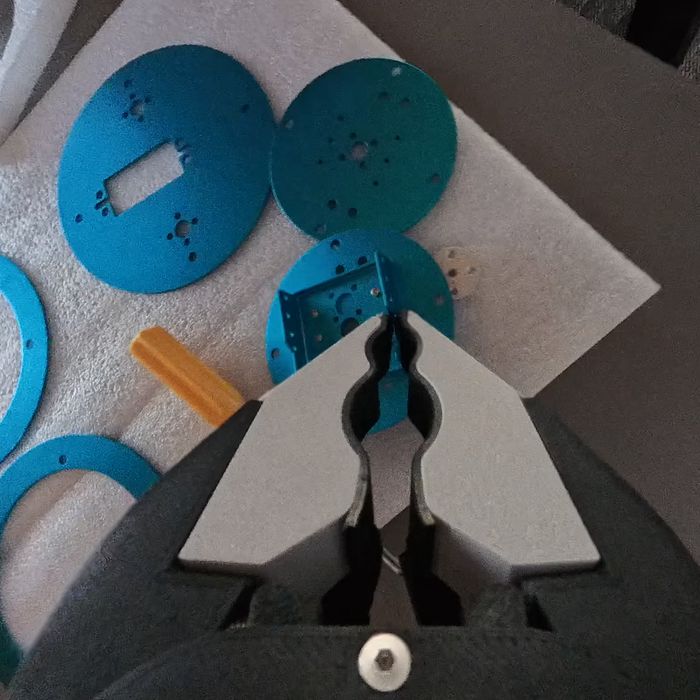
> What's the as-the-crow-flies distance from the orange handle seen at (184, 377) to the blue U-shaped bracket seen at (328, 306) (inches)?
around 2.5in
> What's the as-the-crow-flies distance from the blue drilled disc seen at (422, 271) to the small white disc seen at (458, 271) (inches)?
around 0.5in
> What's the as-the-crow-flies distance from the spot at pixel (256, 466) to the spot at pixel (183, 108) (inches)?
around 7.8in
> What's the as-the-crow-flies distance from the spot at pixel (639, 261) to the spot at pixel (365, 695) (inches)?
around 6.2in
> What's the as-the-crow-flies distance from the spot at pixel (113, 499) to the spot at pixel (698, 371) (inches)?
around 9.3in
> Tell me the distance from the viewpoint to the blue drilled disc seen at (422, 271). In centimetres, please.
around 16.2cm
